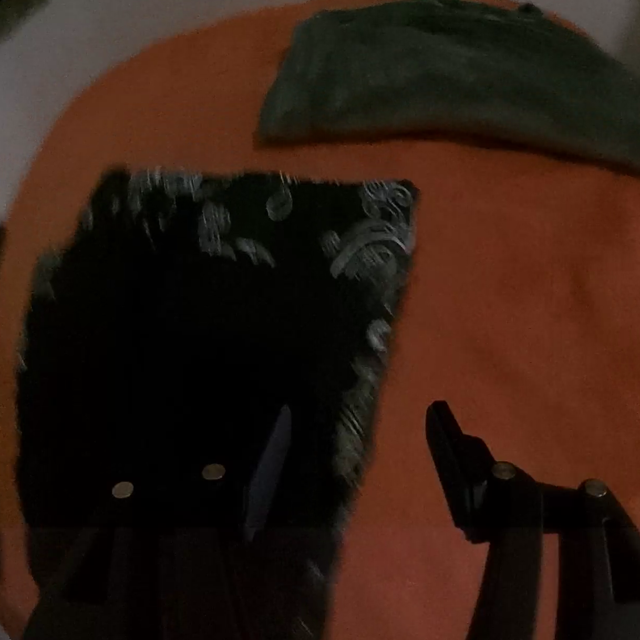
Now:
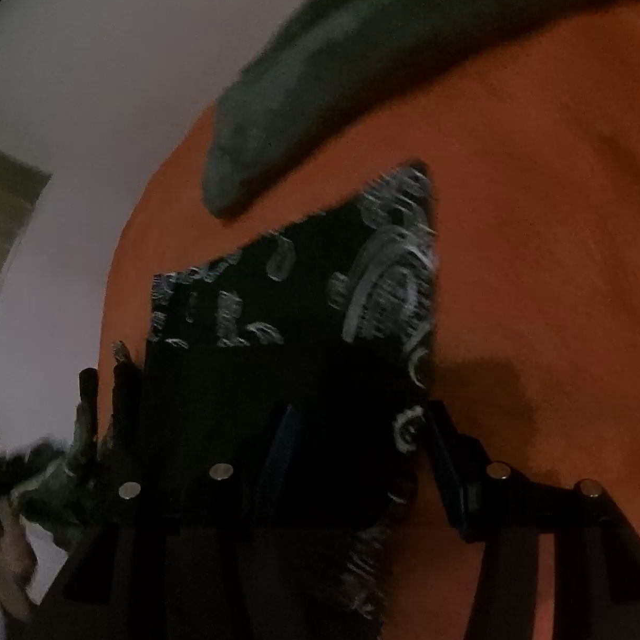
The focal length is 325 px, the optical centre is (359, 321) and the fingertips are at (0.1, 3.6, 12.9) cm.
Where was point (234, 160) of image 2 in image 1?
[314, 103]
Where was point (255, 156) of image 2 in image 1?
[337, 114]
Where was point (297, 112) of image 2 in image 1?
[392, 107]
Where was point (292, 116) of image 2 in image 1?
[387, 107]
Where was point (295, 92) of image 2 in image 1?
[397, 90]
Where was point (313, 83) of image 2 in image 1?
[412, 94]
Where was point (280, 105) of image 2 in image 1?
[379, 89]
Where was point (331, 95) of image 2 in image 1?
[416, 112]
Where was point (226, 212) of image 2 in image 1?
[273, 141]
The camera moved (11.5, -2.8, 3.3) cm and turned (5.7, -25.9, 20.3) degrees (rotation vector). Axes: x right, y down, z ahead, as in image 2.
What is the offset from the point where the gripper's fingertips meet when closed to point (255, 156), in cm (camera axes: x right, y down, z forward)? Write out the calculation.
Same point in image 1: (337, 114)
Lens distortion: noticeable, but triangulation still works here
With the camera's turn undone = (337, 114) rotated by (-5.7, 25.9, -20.3) degrees = (418, 146)
Parallax in x = 418 − 255 = 163 px
Pixels from centre = 418 − 359 = 59 px
Depth = (focal length × move right − pixels from centre × move ahead) ÷ parallax = (325 × 11.5 − 59 × 3.3) ÷ 163 = (3737.5 − 194.7) ÷ 163 = 3542.8 ÷ 163 = 21.7 cm
Right of the camera ≈ -8.0 cm
Down from the camera ≈ -12.7 cm
From the fingertips = (right, down, depth) − fingertips = (-8.0, -12.7, 21.7) − (0.1, 3.6, 12.9) = (-8.1, -16.3, 8.8) cm
Between the fingers? no
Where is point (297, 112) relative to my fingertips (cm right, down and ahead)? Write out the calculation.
Same point in image 1: (392, 107)
Lens distortion: noticeable, but triangulation still works here
With the camera's turn undone = (392, 107) rotated by (-5.7, 25.9, -20.3) degrees = (468, 108)
Parallax in x = 468 − 297 = 171 px
Pixels from centre = 468 − 359 = 109 px
Depth = (focal length × move right − pixels from centre × move ahead) ÷ parallax = (325 × 11.5 − 109 × 3.3) ÷ 171 = (3737.5 − 359.7) ÷ 171 = 3377.8 ÷ 171 = 19.8 cm
Right of the camera ≈ -4.6 cm
Down from the camera ≈ -15.3 cm
From the fingertips = (right, down, depth) − fingertips = (-4.6, -15.3, 19.8) − (0.1, 3.6, 12.9) = (-4.7, -18.9, 6.9) cm
Between the fingers? no
